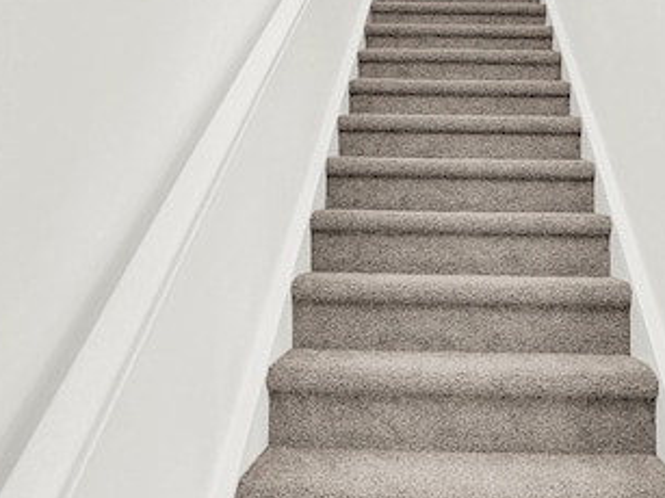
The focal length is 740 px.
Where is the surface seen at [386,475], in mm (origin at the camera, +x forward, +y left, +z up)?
(1380, -105, -424)

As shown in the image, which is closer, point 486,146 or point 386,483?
point 386,483

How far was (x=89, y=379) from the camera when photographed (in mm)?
727

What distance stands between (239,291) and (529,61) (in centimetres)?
195

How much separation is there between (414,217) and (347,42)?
1028 millimetres

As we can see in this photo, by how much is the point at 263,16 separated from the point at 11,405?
0.97 metres

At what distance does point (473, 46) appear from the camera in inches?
126

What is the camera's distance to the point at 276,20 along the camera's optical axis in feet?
4.36

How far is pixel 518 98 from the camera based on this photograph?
2672mm

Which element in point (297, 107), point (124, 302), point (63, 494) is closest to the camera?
point (63, 494)

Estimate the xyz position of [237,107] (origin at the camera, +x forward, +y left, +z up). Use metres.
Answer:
(1.09, 0.13, 0.20)

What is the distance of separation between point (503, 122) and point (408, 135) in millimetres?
320

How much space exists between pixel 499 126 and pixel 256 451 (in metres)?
1.40

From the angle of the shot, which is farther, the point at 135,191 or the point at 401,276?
the point at 401,276

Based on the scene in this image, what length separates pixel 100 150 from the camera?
35.2 inches

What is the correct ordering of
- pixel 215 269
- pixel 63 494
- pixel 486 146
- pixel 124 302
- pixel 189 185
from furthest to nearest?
pixel 486 146
pixel 215 269
pixel 189 185
pixel 124 302
pixel 63 494

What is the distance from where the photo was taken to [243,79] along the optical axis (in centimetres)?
114

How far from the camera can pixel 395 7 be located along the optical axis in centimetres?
351

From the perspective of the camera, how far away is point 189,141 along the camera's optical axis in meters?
1.12

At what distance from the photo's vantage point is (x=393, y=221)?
6.65ft

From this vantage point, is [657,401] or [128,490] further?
[657,401]

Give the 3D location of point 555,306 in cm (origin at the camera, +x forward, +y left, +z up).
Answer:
(173, -54, -14)

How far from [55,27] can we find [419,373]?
3.25 feet
